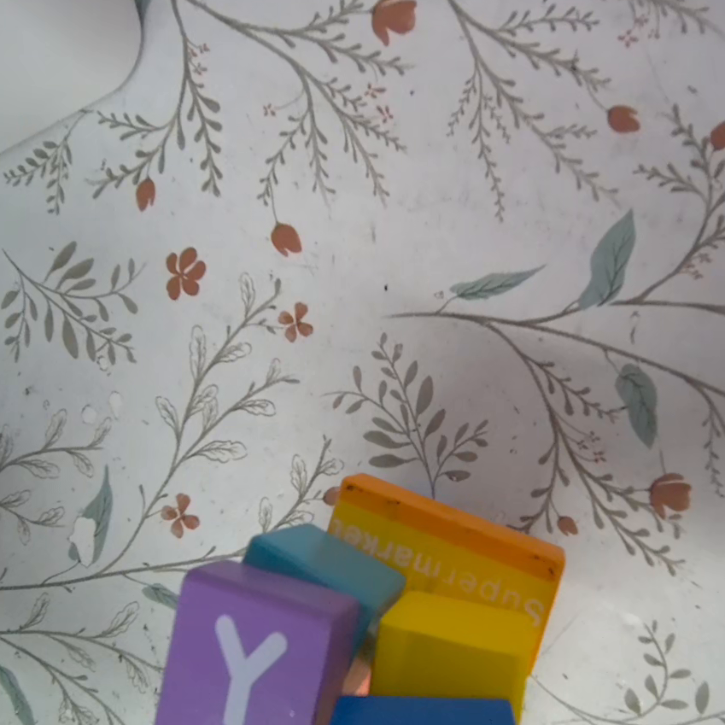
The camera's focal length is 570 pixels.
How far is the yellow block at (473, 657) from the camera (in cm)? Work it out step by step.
True size ≈ 2.9 cm
Endpoints: (378, 640), (529, 667)
Size in pixels = √((529 − 378)² + (667 − 640)²) = 153 px
Distance from the camera = focal length × true size ÷ size in pixels = 570 × 2.9 ÷ 153 = 10.8 cm
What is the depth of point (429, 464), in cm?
18.3
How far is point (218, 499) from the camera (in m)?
0.199
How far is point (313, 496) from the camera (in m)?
0.191
